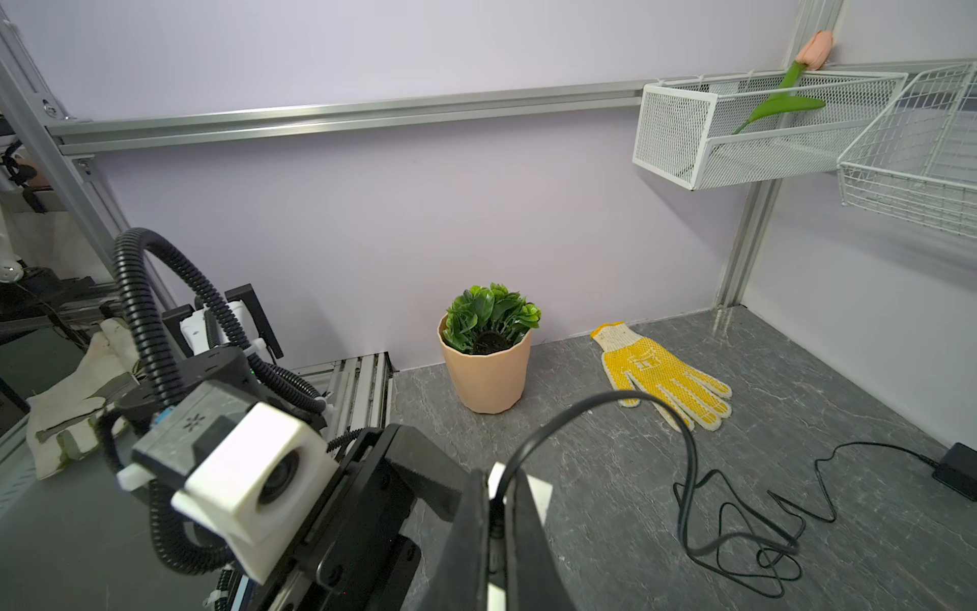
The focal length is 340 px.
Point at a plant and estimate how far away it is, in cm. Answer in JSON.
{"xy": [493, 316], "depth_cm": 47.2}
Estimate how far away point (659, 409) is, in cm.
50.1
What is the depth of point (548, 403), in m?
0.53
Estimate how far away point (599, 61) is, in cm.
48.4
